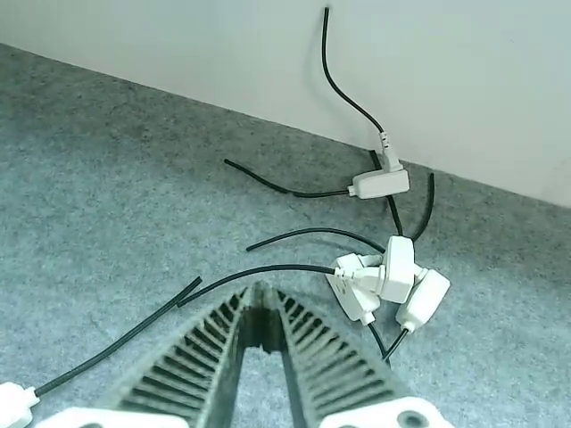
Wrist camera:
Of the spot at pixel (24, 268) and the spot at pixel (437, 109), the one with the larger depth is the spot at pixel (437, 109).
The pale wall seen at (490, 80) lies at roughly 13.6 inches from the camera.
Seen from the camera, the spot at pixel (502, 306) lies at a depth of 14.5 inches.
The range from the camera to the spot at pixel (342, 259) is 13.1 inches.
